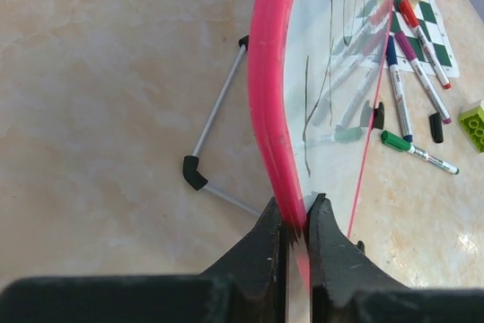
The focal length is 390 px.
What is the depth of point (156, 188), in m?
0.265
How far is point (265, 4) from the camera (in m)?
0.075
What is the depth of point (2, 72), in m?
0.230
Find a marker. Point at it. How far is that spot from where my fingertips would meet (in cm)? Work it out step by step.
Where the fingertips would meet: pixel (297, 209), depth ≈ 14.9 cm
Marker: pixel (400, 37), depth ≈ 51.7 cm
Ahead = object depth - fingertip depth = 51.7 - 14.9 = 36.8 cm
Right of the fingertips ≈ 13.8 cm
Down from the fingertips ≈ -18.1 cm
Straight-line distance = sqrt(ahead^2 + right^2 + down^2) = sqrt(36.8^2 + 13.8^2 + (-18.1)^2) = 43.3 cm
